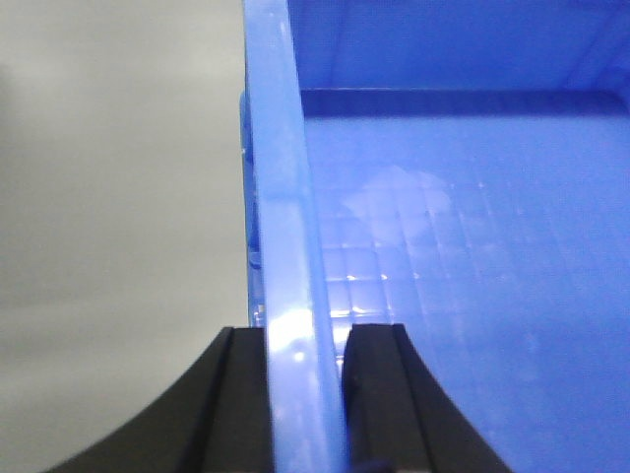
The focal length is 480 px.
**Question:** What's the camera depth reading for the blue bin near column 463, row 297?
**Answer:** 28.2 centimetres

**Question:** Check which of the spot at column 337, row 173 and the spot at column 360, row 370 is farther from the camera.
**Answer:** the spot at column 337, row 173

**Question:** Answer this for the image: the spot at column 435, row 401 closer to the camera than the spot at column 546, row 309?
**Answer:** yes

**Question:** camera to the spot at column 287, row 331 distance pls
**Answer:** 10.7 centimetres

